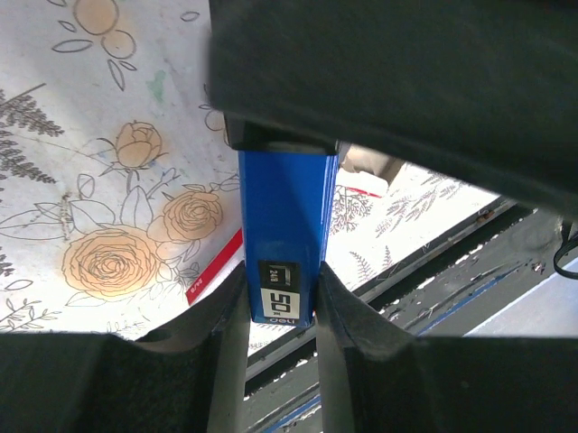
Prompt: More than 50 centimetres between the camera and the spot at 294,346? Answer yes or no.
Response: no

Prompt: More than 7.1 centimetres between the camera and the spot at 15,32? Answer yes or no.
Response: yes

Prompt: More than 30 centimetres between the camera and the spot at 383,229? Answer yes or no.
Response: no

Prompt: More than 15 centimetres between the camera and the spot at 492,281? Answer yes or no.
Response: yes

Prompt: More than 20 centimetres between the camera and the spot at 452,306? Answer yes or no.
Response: yes

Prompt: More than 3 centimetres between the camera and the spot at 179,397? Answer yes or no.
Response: yes

